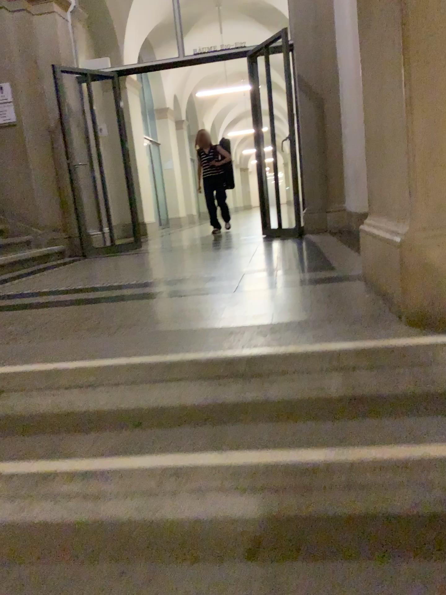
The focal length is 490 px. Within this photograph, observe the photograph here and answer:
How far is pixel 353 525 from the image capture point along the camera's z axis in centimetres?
109

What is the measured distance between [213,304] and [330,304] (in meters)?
0.49

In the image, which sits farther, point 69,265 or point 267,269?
point 69,265

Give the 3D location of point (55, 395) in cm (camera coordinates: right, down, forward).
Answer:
(-51, 32, 151)

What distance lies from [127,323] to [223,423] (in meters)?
0.70

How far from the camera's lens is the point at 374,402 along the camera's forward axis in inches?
52.6

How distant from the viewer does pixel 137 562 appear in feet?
3.47

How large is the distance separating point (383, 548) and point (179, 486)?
476mm

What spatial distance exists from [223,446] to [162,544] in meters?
0.25

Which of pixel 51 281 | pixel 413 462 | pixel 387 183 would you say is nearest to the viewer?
pixel 413 462

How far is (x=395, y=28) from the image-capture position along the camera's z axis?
1501 millimetres

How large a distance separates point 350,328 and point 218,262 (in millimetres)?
1793

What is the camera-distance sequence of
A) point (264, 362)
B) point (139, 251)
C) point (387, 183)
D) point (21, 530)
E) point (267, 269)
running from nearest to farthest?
point (21, 530) → point (264, 362) → point (387, 183) → point (267, 269) → point (139, 251)

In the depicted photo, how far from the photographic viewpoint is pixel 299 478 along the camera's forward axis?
3.65ft

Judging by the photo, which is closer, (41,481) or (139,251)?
(41,481)

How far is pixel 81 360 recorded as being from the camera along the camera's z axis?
1.49m

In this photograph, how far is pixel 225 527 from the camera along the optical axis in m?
1.13

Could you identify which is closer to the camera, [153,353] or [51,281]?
[153,353]

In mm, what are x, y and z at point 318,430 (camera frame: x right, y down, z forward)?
(237, 342, 1216)

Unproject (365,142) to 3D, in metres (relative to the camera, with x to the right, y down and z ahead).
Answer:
(0.57, -0.60, 1.98)

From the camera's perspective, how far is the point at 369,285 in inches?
80.4

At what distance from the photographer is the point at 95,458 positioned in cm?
120

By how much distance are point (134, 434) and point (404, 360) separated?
774mm
